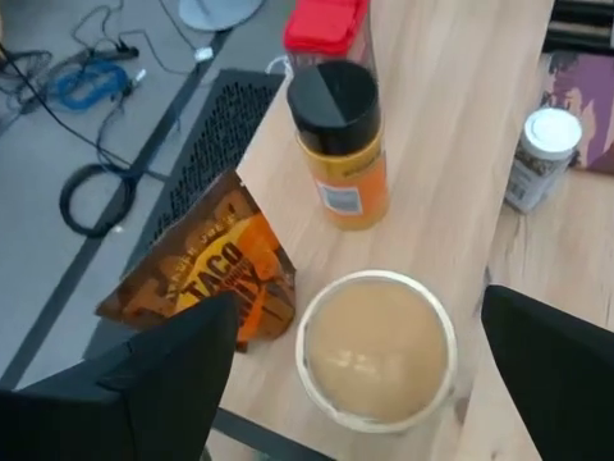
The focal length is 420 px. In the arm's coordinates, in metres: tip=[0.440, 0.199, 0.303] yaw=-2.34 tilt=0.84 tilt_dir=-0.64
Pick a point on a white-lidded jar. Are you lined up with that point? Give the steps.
White-lidded jar: pixel (374, 346)
Spot straight below the gripper: (377, 345)
Offset right in the image: about -0.001 m
Offset up in the image: about 0.000 m
Image right, in the arm's axes = (cos(yaw), sin(yaw)) = (cos(-2.34), sin(-2.34)) = (-0.696, -0.718)
Image up, in the arm's axes = (-sin(yaw), cos(yaw)) = (0.718, -0.696)
Move = offset right * image right + offset up * image up = -0.001 * (-0.696, -0.718) + 0.000 * (0.718, -0.696) = (0.001, 0.001) m
Target = tip + move = (0.440, 0.199) + (0.001, 0.001) = (0.441, 0.200) m
Length of the move = sqrt(0.001^2 + 0.001^2) = 0.001 m
Lined up (within 0.02 m)? 0.001 < 0.02, so yes
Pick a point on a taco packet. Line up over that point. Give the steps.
Taco packet: pixel (205, 268)
Spot straight below the gripper: (377, 345)
Offset right in the image: about -0.082 m
Offset up in the image: about 0.046 m
Image right, in the arm's axes = (cos(yaw), sin(yaw)) = (cos(-2.34), sin(-2.34)) = (-0.696, -0.718)
Image up, in the arm's axes = (-sin(yaw), cos(yaw)) = (0.718, -0.696)
Move = offset right * image right + offset up * image up = -0.082 * (-0.696, -0.718) + 0.046 * (0.718, -0.696) = (0.090, 0.027) m
Target = tip + move = (0.440, 0.199) + (0.090, 0.027) = (0.530, 0.226) m
Length of the move = sqrt(0.090^2 + 0.027^2) = 0.094 m
Lined up before moving (within 0.02 m)? 0.094 >= 0.02, so no
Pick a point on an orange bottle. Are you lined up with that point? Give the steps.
Orange bottle: pixel (339, 146)
Spot straight below the gripper: (377, 345)
Offset right in the image: about -0.014 m
Offset up in the image: about 0.099 m
Image right, in the arm's axes = (cos(yaw), sin(yaw)) = (cos(-2.34), sin(-2.34)) = (-0.696, -0.718)
Image up, in the arm's axes = (-sin(yaw), cos(yaw)) = (0.718, -0.696)
Move = offset right * image right + offset up * image up = -0.014 * (-0.696, -0.718) + 0.099 * (0.718, -0.696) = (0.081, -0.059) m
Target = tip + move = (0.440, 0.199) + (0.081, -0.059) = (0.521, 0.140) m
Length of the move = sqrt(0.081^2 + (-0.059)^2) = 0.100 m
Lined up (within 0.02 m)? 0.100 >= 0.02, so no
